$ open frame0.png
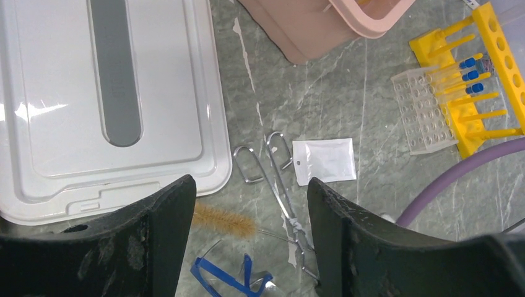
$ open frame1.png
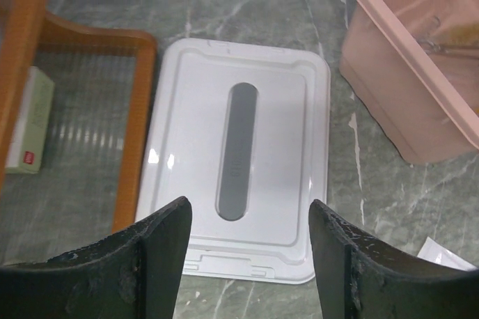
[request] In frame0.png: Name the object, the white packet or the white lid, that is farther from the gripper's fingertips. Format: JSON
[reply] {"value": "white packet"}
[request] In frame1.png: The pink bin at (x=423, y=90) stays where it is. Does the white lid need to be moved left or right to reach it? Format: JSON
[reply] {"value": "right"}
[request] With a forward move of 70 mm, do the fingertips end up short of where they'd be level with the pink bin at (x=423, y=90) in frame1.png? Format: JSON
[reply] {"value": true}
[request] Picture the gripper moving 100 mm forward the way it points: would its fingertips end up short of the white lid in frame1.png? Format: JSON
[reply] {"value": true}
